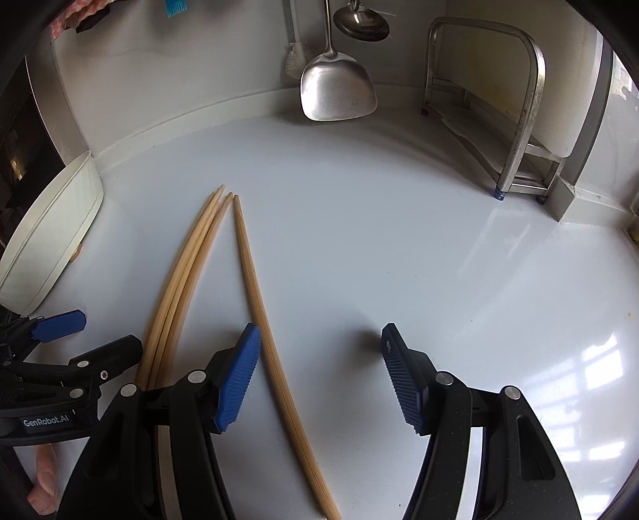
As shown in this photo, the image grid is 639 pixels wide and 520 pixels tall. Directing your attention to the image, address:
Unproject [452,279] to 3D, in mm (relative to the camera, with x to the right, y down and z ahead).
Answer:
(82, 5, 139)

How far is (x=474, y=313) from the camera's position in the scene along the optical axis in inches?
4.88

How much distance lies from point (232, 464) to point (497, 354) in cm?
15.5

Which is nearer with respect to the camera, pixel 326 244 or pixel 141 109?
pixel 326 244

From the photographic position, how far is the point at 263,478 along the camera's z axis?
0.277 ft

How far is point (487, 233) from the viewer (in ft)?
0.516

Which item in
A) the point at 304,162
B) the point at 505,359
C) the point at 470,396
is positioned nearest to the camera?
the point at 470,396

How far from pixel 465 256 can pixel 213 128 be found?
0.394m

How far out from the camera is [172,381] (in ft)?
0.375

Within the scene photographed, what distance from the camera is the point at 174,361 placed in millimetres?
121

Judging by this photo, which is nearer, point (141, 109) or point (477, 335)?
point (477, 335)

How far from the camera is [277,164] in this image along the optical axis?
22.6 cm

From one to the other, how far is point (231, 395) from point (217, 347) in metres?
0.057

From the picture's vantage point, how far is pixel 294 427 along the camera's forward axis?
10.0cm

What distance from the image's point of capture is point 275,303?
0.139 meters

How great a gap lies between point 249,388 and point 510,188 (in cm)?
25.7

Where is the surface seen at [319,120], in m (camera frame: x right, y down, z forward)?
(-0.002, -0.188, 0.265)

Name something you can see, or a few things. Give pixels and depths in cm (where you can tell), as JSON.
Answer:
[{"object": "ladle", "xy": [361, 22]}, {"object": "metal rack", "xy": [507, 119]}, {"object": "metal spatula", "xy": [338, 90], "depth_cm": 23.8}]
